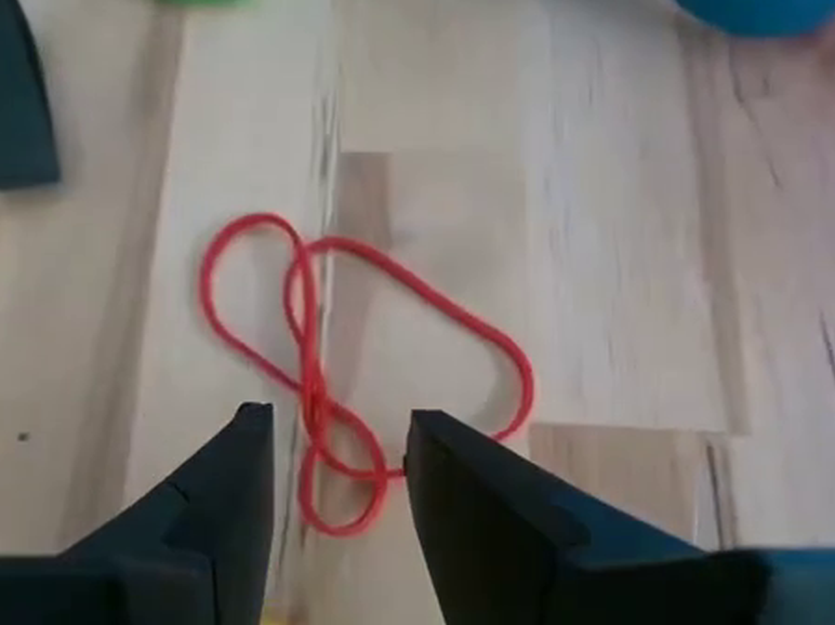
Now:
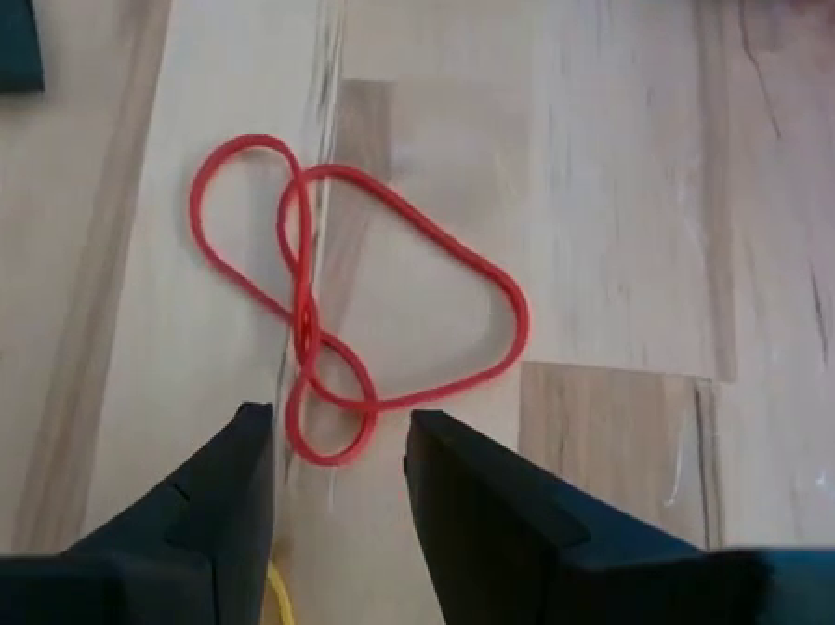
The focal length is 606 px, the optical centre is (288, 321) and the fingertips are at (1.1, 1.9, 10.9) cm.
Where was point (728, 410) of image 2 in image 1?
[742, 464]
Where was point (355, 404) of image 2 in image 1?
[366, 474]
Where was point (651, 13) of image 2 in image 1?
[640, 69]
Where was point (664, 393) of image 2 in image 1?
[676, 449]
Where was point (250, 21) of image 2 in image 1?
[250, 103]
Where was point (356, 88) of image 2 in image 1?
[354, 161]
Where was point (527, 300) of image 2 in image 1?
[531, 363]
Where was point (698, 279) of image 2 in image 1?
[704, 335]
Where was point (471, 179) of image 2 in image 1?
[471, 244]
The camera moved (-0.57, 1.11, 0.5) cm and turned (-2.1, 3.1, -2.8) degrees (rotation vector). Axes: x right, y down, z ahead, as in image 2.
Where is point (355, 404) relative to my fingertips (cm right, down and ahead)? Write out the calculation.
Same point in image 1: (366, 474)
Lens distortion: small
Corrected for the turn = (366, 474) rotated by (2.1, -3.1, 2.8) degrees = (325, 453)
Disparity in y = 453 - 404 = 49 px
Pixels from centre = 453 - 321 = 132 px
Depth = (focal length * move down - pixels from centre * move ahead) / disparity = (606 * 1.11 - 132 * 0.5) / 49 = (672.66 - 66) / 49 = 606.66 / 49 = 12.4 cm
Right of the camera = (x - centre x) * depth / focal length = (355 - 288) * 12.4 / 606 = 1.4 cm
Down from the camera = (y - centre y) * depth / focal length = (404 - 321) * 12.4 / 606 = 1.7 cm
From the fingertips = (right, down, depth) - fingertips = (1.4, 1.7, 12.4) - (1.1, 1.9, 10.9) = (0.3, -0.2, 1.5) cm
If I closed now, would that point be between the fingertips? maybe
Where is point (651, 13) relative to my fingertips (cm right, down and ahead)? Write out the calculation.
Same point in image 1: (640, 69)
Lens distortion: small
Corrected for the turn = (640, 69) rotated by (2.1, -3.1, 2.8) degrees = (614, 67)
Disparity in y = 67 - 13 = 54 px
Pixels from centre = 67 - 321 = -254 px
Depth = (focal length * move down - pixels from centre * move ahead) / disparity = (606 * 1.11 - (-254) * 0.5) / 54 = (672.66 - (-127)) / 54 = 799.66 / 54 = 14.8 cm
Right of the camera ~ 9.0 cm
Down from the camera ~ -7.6 cm
From the fingertips = (right, down, depth) - fingertips = (9.0, -7.6, 14.8) - (1.1, 1.9, 10.9) = (7.9, -9.5, 3.9) cm
If I closed now, would that point be between the fingertips? no
